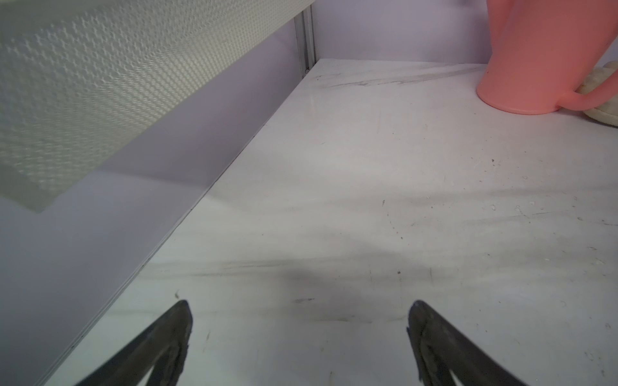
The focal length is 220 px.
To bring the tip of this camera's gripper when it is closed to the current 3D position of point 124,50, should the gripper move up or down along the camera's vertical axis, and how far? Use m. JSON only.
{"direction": "up", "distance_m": 0.108}

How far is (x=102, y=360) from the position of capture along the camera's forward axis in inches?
6.99

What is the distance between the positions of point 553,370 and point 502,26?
0.346 m

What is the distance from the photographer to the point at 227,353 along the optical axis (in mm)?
167

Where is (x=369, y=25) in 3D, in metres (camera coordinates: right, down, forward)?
(0.126, -0.295, 0.417)

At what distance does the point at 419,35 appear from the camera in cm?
39.3

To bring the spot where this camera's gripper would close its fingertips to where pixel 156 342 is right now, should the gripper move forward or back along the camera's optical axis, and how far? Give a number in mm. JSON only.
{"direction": "back", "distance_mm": 22}

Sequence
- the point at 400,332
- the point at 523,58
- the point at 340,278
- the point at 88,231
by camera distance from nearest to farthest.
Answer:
the point at 400,332 < the point at 340,278 < the point at 88,231 < the point at 523,58

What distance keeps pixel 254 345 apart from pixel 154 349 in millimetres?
114

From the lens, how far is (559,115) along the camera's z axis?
259mm

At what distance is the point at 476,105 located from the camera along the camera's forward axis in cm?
29.5

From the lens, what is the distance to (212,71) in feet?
0.522

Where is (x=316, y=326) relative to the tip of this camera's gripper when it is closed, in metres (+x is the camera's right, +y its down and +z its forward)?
(0.009, 0.049, 0.073)

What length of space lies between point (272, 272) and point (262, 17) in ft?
0.666

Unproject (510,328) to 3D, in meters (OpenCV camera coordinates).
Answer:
(0.142, 0.089, 0.149)

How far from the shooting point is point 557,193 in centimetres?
20.2

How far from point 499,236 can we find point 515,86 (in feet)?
0.612

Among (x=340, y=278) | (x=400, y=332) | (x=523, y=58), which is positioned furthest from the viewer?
(x=523, y=58)

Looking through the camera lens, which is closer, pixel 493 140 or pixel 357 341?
pixel 357 341

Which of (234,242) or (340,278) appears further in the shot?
(234,242)

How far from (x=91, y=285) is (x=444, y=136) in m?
0.429

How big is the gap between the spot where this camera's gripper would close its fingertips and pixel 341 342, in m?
0.089

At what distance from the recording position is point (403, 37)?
0.406 metres

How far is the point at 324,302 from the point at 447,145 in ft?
0.728

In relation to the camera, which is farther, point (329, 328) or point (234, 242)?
point (234, 242)

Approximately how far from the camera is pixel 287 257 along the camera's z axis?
207 millimetres

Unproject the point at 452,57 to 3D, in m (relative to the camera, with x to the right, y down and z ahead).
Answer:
(0.266, -0.223, 0.390)
